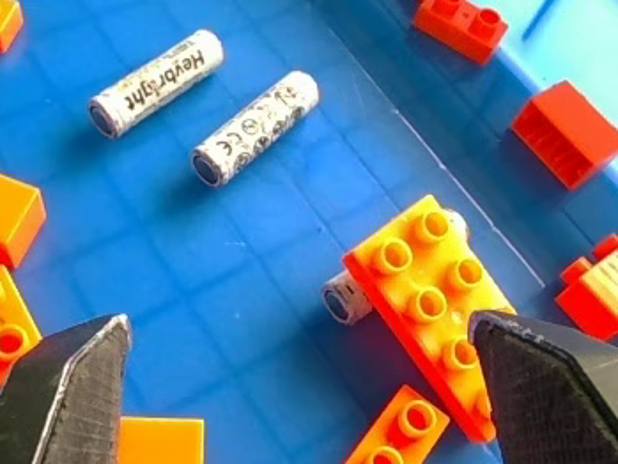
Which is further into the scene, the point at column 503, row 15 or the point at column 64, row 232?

The point at column 503, row 15

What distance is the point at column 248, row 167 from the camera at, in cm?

22 centimeters

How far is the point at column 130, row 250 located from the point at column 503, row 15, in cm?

16 centimeters

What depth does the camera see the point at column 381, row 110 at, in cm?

24 centimeters

